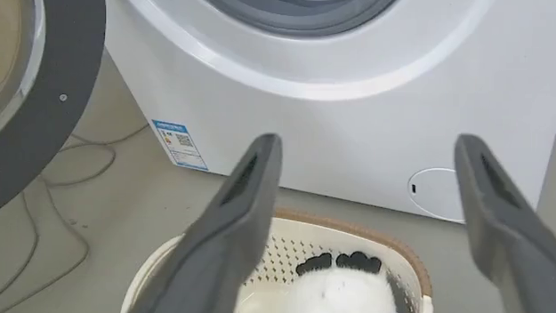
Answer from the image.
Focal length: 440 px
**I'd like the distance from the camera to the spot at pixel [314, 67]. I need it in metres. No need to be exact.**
Roughly 0.54 m.

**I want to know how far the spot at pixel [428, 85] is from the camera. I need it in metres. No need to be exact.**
Roughly 0.46 m.

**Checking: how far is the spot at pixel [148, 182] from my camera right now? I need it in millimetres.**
Roughly 881 mm.

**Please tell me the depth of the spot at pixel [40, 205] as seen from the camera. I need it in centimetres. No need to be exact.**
Roughly 91 cm.

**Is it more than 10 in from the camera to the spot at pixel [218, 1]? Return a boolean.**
True

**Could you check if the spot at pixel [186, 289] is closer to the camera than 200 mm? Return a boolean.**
True

